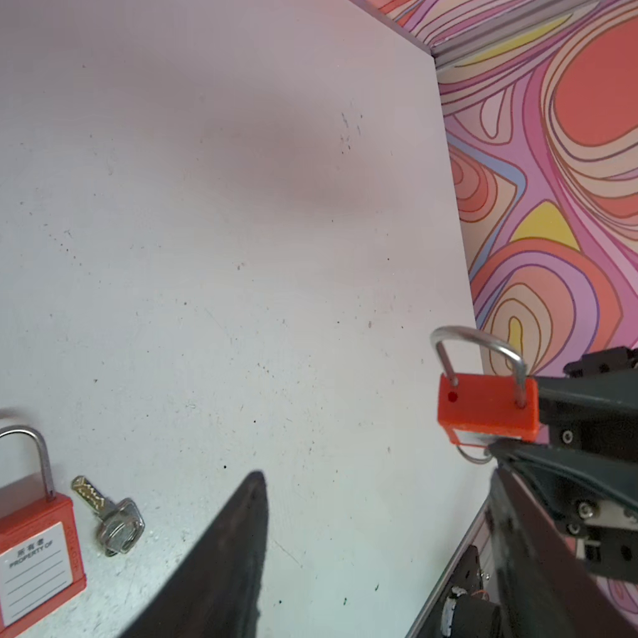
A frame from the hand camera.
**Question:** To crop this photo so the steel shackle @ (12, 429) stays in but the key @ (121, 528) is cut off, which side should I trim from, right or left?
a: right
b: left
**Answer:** a

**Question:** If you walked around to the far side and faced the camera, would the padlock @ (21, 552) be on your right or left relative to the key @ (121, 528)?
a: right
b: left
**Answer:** a

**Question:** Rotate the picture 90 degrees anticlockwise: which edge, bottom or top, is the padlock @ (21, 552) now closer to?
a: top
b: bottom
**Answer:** b

